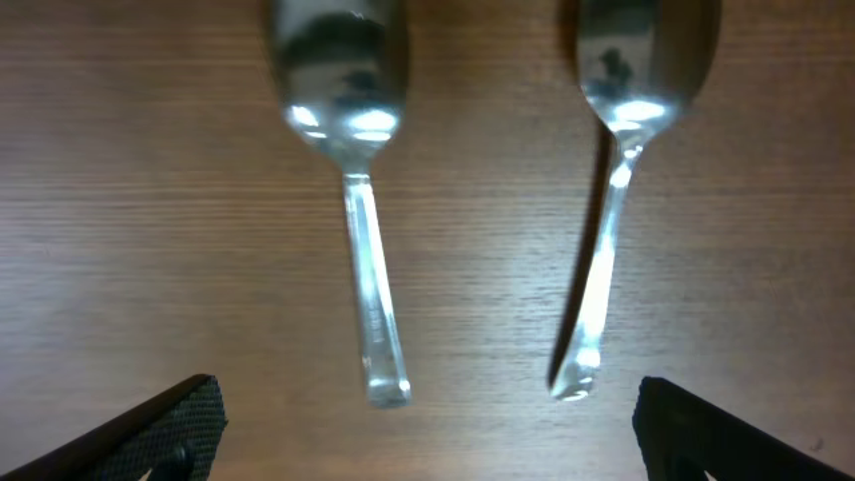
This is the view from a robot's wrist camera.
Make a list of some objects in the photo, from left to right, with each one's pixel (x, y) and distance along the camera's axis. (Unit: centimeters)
- silver metal spoon: [341, 67]; 13.5 cm
- silver metal spoon: [640, 63]; 13.4 cm

